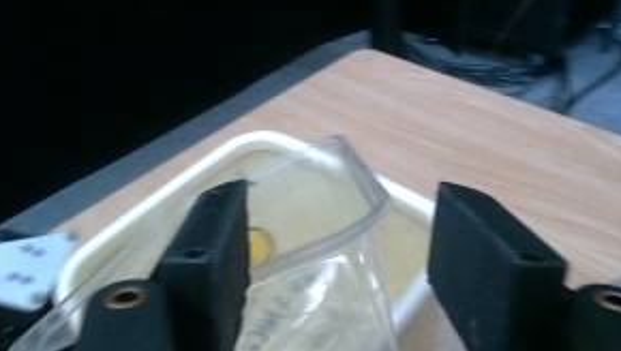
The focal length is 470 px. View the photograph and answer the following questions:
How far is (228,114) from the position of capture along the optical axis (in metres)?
1.535

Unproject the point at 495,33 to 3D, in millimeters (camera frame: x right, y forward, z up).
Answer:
(594, 1536, 456)

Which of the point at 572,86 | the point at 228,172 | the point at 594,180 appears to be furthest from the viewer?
the point at 572,86

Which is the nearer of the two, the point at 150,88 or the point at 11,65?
the point at 11,65

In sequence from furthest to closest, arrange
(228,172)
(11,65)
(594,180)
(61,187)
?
(61,187) → (11,65) → (594,180) → (228,172)

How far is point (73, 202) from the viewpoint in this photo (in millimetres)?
1339

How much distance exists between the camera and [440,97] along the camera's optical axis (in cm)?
55.6

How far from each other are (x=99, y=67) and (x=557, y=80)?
1426 mm

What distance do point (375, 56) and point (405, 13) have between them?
3.453 ft

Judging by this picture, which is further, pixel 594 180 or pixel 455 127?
pixel 455 127

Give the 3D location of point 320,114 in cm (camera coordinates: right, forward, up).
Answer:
(1.1, 57.0, 7.3)

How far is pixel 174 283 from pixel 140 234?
0.204m

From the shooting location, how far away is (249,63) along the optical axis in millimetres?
1480

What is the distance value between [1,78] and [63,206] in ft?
1.331

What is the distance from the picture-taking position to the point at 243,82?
4.919 ft

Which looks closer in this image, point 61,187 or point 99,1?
point 99,1

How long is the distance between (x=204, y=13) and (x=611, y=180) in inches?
45.45

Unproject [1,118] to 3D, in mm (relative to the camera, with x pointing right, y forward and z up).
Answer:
(-773, 1134, 142)

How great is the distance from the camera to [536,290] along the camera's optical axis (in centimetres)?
7.3

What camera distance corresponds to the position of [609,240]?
0.370 metres

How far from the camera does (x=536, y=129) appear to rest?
19.05 inches

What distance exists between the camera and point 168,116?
140.3 cm

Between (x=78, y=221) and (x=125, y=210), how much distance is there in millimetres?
53
